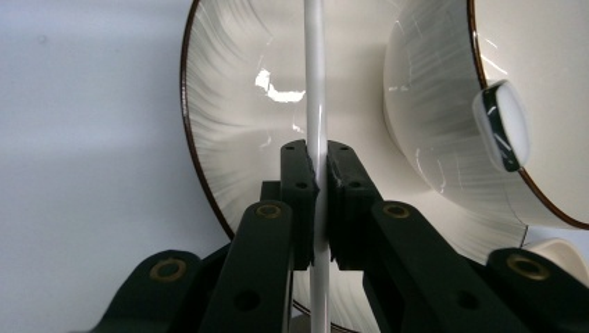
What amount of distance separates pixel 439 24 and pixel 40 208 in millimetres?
136

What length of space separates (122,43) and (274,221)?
97 millimetres

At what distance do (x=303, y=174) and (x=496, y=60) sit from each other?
129 millimetres

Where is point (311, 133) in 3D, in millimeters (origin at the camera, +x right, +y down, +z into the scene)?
(6, -11, 104)

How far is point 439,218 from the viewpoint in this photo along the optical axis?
6.10 inches

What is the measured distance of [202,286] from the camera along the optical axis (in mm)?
61

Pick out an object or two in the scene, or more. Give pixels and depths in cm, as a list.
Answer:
- plate [229,139]: 11.4 cm
- bowl [429,125]: 9.7 cm
- thin white stick [316,83]: 10.4 cm

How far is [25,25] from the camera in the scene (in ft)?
0.335

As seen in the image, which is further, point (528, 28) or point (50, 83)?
point (528, 28)

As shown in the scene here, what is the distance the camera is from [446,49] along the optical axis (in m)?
0.086

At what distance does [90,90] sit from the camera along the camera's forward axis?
0.351 ft

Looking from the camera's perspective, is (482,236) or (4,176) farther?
(482,236)

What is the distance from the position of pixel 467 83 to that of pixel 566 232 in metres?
0.219

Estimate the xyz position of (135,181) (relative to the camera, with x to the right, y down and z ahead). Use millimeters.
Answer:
(-57, 5, 108)

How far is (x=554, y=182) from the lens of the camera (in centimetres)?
12.6

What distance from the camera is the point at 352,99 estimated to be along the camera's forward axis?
5.78 inches

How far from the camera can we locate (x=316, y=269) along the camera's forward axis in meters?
0.098
